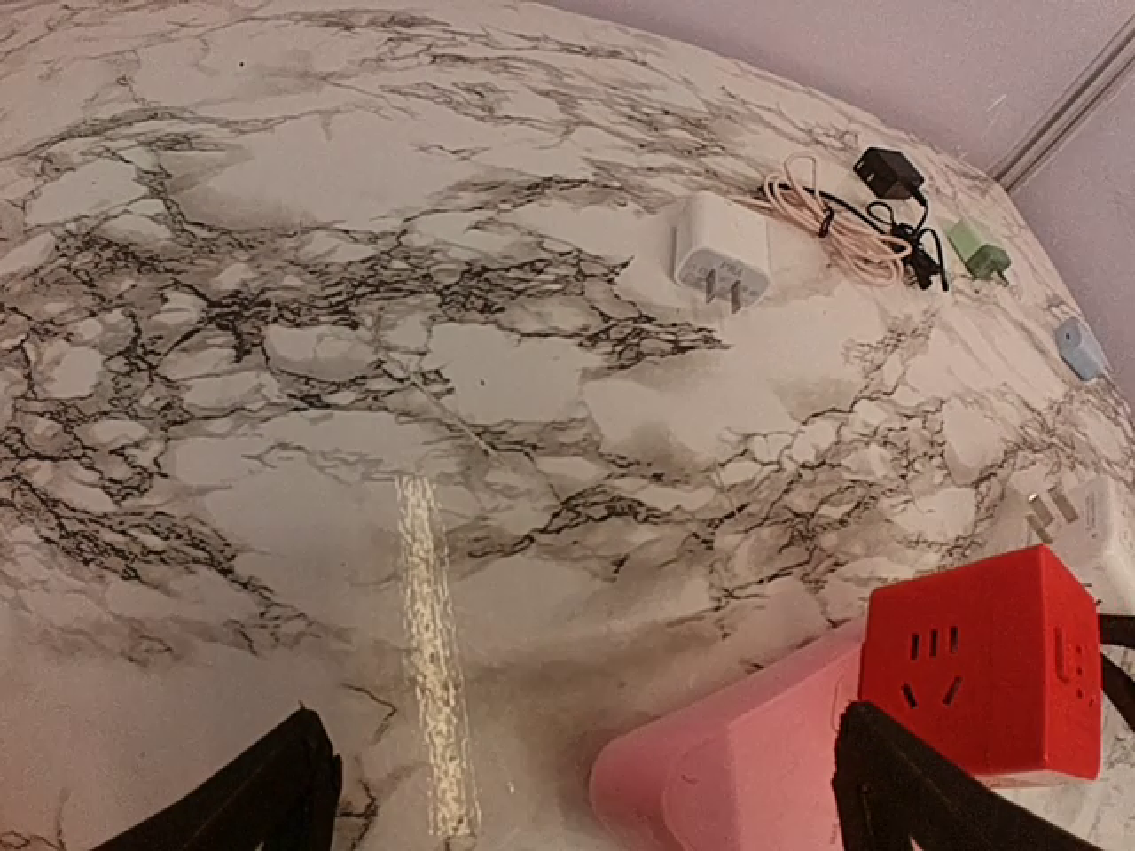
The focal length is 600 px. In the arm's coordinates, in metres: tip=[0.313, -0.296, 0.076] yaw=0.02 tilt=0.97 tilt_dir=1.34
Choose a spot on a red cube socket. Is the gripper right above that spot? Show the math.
Red cube socket: pixel (979, 651)
Spot straight below the gripper: (499, 743)
Gap right in the picture ~ 0.103 m
Gap up in the picture ~ 0.013 m
Picture right, in the arm's axes = (cos(yaw), sin(yaw)) = (cos(0.02), sin(0.02)) = (1.000, 0.020)
Picture up, in the arm's axes = (-sin(yaw), cos(yaw)) = (-0.020, 1.000)
Move = gap right * picture right + gap up * picture up = 0.103 * (1.000, 0.020) + 0.013 * (-0.020, 1.000) = (0.103, 0.015) m
New position = tip + move = (0.313, -0.296) + (0.103, 0.015) = (0.416, -0.281) m
Distance to move = sqrt(0.103**2 + 0.015**2) = 0.104 m
Lined up (within 0.02 m)? 0.104 >= 0.02, so no
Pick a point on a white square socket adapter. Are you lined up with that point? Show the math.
White square socket adapter: pixel (722, 238)
Spot straight below the gripper: (499, 743)
Gap right in the picture ~ 0.081 m
Gap up in the picture ~ 0.194 m
Picture right, in the arm's axes = (cos(yaw), sin(yaw)) = (cos(0.02), sin(0.02)) = (1.000, 0.020)
Picture up, in the arm's axes = (-sin(yaw), cos(yaw)) = (-0.020, 1.000)
Move = gap right * picture right + gap up * picture up = 0.081 * (1.000, 0.020) + 0.194 * (-0.020, 1.000) = (0.077, 0.196) m
New position = tip + move = (0.313, -0.296) + (0.077, 0.196) = (0.390, -0.100) m
Distance to move = sqrt(0.077**2 + 0.196**2) = 0.211 m
Lined up (within 0.02 m)? 0.211 >= 0.02, so no
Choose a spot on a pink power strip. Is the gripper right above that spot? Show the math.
Pink power strip: pixel (731, 772)
Spot straight below the gripper: (499, 743)
Gap right in the picture ~ 0.044 m
Gap up in the picture ~ -0.008 m
Picture right, in the arm's axes = (cos(yaw), sin(yaw)) = (cos(0.02), sin(0.02)) = (1.000, 0.020)
Picture up, in the arm's axes = (-sin(yaw), cos(yaw)) = (-0.020, 1.000)
Move = gap right * picture right + gap up * picture up = 0.044 * (1.000, 0.020) + (-0.008) * (-0.020, 1.000) = (0.044, -0.007) m
New position = tip + move = (0.313, -0.296) + (0.044, -0.007) = (0.357, -0.303) m
Distance to move = sqrt(0.044**2 + (-0.007)**2) = 0.045 m
Lined up (within 0.02 m)? 0.045 >= 0.02, so no
